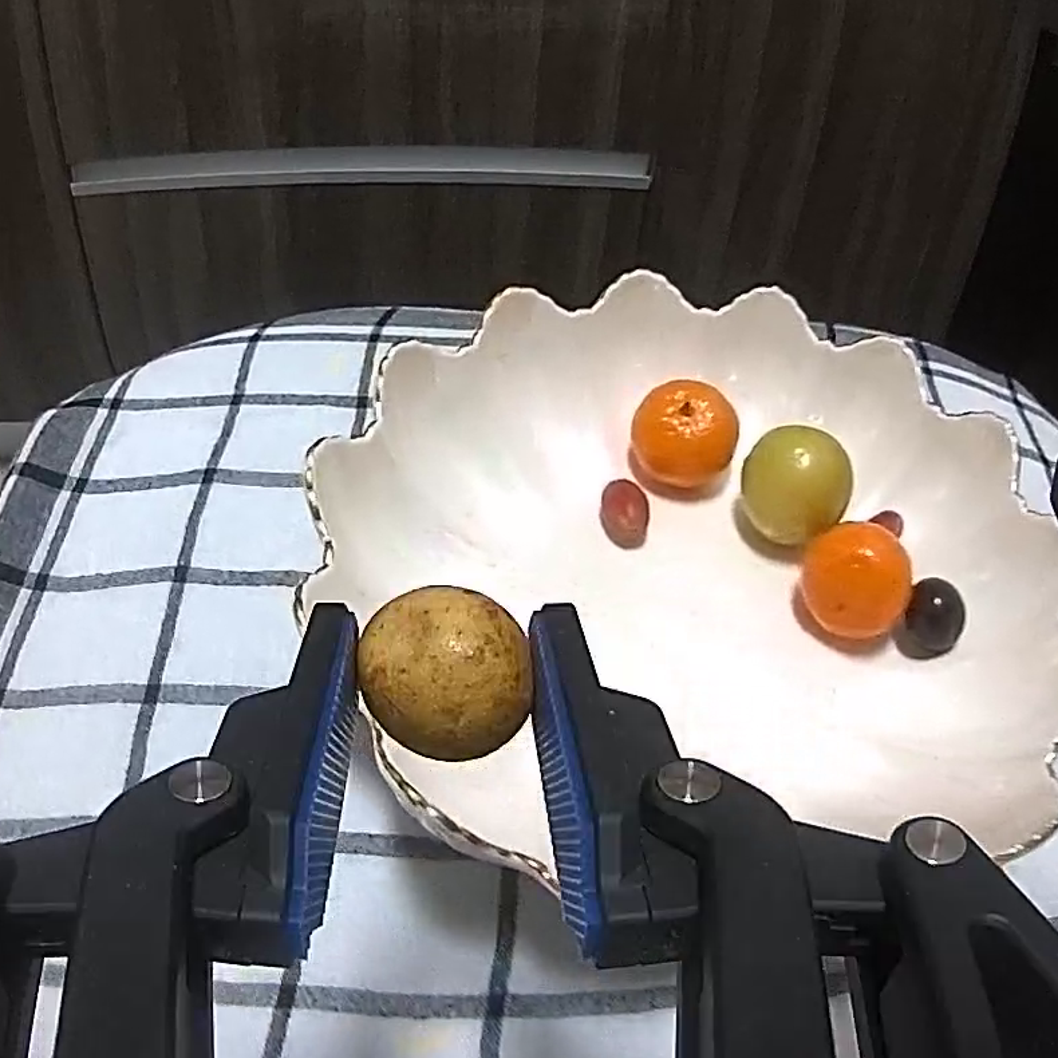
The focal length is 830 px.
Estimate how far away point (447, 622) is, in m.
0.11
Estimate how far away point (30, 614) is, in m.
0.29
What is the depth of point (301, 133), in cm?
74.5
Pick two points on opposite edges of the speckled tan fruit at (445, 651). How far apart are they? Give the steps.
Real span ≈ 2.5 cm
Opposite edges: (445, 587), (445, 760)
Apparent span = 760 - 587 = 173 px
